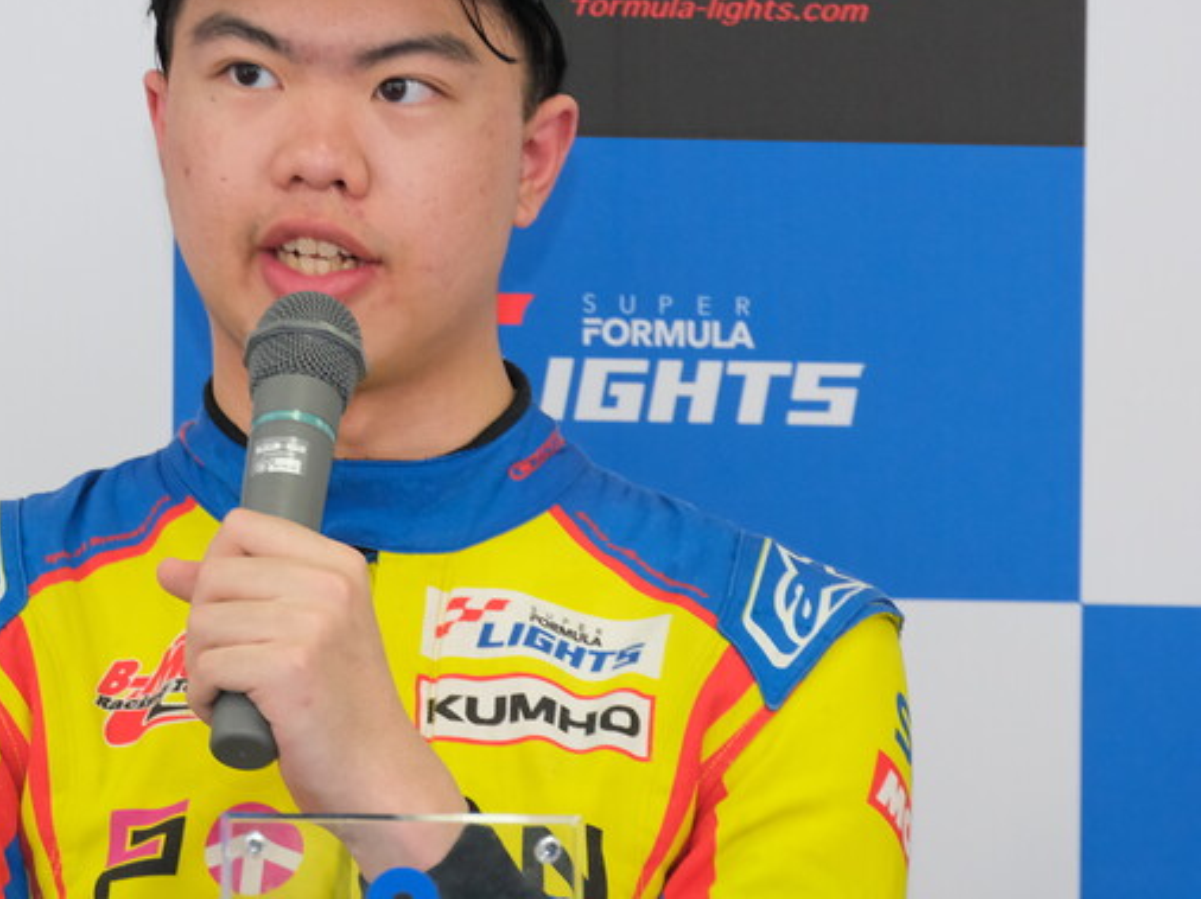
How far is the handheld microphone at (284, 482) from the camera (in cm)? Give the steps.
Opposite edges: (311, 292), (265, 768)
Real span across the line of sight ≈ 20.1 cm
Span in pixels = sqrt((311 - 265)^2 + (768 - 292)^2) = 478 px
Focal length ≈ 9080 px
Depth = focal length * real span / span in pixels = 9080 * 20.1 / 478 = 381.8 cm
